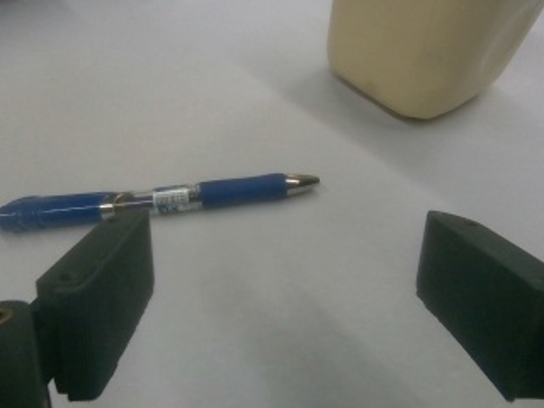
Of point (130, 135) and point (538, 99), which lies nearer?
point (130, 135)

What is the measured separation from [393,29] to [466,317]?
14.3cm

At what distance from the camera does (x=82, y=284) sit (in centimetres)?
6.1

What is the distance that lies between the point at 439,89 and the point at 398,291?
0.336 ft

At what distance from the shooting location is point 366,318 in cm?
13.9

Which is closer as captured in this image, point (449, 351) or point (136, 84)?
point (449, 351)

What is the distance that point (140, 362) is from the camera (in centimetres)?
12.5

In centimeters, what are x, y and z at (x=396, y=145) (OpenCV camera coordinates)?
(6.5, -3.1, 19.7)

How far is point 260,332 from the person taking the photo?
13.4cm

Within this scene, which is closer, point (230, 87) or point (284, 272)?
point (284, 272)

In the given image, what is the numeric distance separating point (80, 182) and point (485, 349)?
0.17 m

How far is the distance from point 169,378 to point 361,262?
8.5cm

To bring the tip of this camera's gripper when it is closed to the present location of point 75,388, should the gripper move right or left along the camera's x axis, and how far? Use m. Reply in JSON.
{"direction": "left", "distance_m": 0.037}

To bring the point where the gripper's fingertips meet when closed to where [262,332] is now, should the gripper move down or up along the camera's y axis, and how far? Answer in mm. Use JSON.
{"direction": "down", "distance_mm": 40}

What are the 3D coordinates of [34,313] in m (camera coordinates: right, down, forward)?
(-0.039, 0.018, 0.059)

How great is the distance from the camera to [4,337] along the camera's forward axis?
0.172 feet

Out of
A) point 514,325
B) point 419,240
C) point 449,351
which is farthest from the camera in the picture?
point 419,240

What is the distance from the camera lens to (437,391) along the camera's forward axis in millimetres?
125

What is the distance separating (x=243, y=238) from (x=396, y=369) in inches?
2.96

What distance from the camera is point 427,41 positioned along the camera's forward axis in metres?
0.17

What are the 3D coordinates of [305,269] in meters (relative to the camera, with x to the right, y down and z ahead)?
(0.013, 0.026, 0.150)

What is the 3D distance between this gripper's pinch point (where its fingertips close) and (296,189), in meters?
0.06

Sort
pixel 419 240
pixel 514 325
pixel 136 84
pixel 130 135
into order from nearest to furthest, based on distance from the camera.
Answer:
pixel 514 325 → pixel 419 240 → pixel 130 135 → pixel 136 84

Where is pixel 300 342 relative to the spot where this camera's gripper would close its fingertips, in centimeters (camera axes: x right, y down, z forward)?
(0.7, 4.3, 2.0)

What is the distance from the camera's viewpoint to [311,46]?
25.5 cm

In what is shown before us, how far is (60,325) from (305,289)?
0.10 metres

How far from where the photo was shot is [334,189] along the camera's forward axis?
17.7 centimetres
